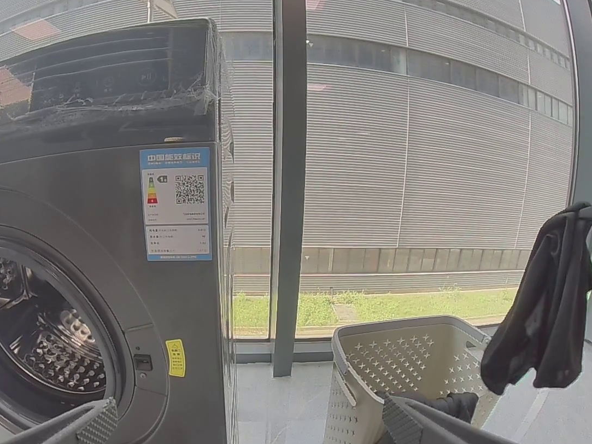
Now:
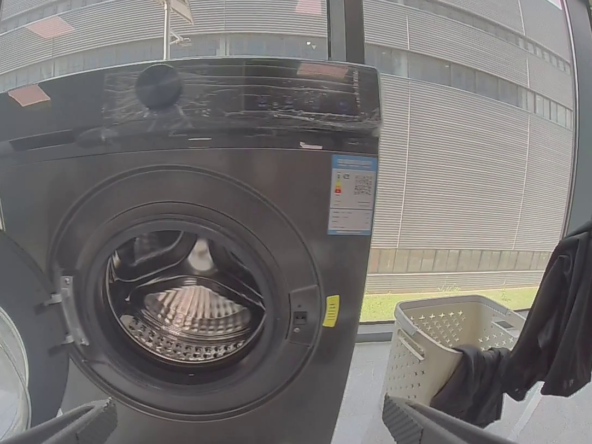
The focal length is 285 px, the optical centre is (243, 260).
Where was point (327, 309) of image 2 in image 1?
[169, 355]
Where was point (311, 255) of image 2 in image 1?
[135, 287]
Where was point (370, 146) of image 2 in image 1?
[196, 135]
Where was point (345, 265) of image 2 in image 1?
[184, 298]
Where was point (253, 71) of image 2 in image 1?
[46, 62]
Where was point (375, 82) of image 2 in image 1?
[201, 37]
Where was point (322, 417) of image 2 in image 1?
out of view
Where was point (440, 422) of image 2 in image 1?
on the gripper
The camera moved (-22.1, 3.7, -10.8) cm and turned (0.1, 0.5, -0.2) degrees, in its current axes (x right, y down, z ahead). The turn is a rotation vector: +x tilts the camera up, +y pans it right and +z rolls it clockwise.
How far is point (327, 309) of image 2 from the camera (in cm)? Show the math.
Same point in image 1: (169, 355)
Lens distortion: small
Corrected for the turn = (169, 355) rotated by (-0.1, -0.5, 0.2) degrees = (166, 356)
Shift in x = 166 − 327 = -161 px
Pixels from centre = 166 − 243 = -77 px
Depth = (focal length × move right − pixels from centre × move ahead) ÷ shift = (285 × (-22.1) − (-77) × (-10.8)) ÷ (-161) = (-6298.5 − 831.6) ÷ (-161) = -7130.1 ÷ (-161) = 44.3 cm
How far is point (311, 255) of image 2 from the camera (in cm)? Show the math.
Same point in image 1: (135, 287)
Lens distortion: small
Corrected for the turn = (135, 287) rotated by (-0.1, -0.5, 0.2) degrees = (132, 287)
Shift in x = 132 − 311 = -179 px
Pixels from centre = 132 − 243 = -111 px
Depth = (focal length × move right − pixels from centre × move ahead) ÷ shift = (285 × (-22.1) − (-111) × (-10.8)) ÷ (-179) = (-6298.5 − 1198.8) ÷ (-179) = -7497.3 ÷ (-179) = 41.9 cm
